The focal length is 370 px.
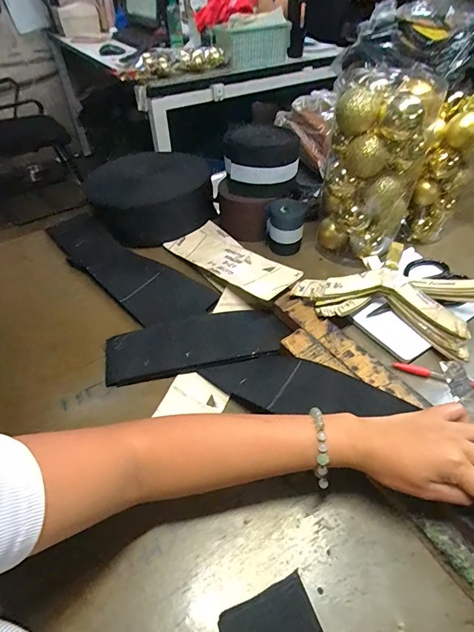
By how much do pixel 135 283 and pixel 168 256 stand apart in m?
0.085

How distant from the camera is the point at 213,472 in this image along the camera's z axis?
12.73 inches

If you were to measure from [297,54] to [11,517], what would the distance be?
1.865 metres

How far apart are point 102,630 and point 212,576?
9.6 cm

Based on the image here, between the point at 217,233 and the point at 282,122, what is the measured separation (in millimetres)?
292

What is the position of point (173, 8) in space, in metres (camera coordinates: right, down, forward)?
(-0.249, -1.214, 1.464)

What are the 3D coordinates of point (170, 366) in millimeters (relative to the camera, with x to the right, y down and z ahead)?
(-87, 66, 485)

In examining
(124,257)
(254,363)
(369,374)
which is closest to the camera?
(369,374)

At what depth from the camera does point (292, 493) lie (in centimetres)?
38.2

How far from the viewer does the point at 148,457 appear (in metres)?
0.310

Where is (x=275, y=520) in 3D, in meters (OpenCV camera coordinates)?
(0.038, 0.202, 0.366)

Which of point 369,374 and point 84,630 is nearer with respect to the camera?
point 84,630

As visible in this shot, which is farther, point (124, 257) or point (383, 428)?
point (124, 257)

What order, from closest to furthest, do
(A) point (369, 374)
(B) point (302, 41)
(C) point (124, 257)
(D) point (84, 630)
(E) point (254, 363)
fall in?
(D) point (84, 630), (A) point (369, 374), (E) point (254, 363), (C) point (124, 257), (B) point (302, 41)

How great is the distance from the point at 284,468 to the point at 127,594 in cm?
17.5

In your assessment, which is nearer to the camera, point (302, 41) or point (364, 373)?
point (364, 373)

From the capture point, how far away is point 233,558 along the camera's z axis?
34.3 cm

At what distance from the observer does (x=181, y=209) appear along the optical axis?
2.404 ft

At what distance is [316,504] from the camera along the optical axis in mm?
376

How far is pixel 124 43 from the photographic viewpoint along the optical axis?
6.627ft

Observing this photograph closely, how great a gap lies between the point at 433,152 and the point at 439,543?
1.771ft

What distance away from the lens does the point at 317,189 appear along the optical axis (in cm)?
67.7

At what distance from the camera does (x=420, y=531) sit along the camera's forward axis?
0.351 m
